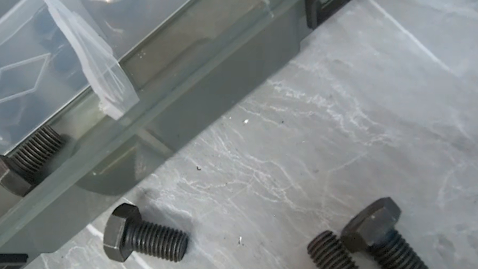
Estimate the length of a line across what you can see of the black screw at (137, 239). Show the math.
Actual span: about 3.4 cm
Endpoints: (106, 223), (177, 261)
Span in the image = sqrt((177 - 106)^2 + (261 - 223)^2) = 81 px
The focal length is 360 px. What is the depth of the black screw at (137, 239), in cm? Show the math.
Distance = focal length * actual span / span in the image = 360 * 3.4 / 81 = 15.1 cm
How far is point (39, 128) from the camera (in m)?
0.18
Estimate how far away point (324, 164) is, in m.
0.16
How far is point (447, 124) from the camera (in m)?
0.15
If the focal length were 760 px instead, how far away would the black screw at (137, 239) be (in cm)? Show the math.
Distance = focal length * actual span / span in the image = 760 * 3.4 / 81 = 31.9 cm
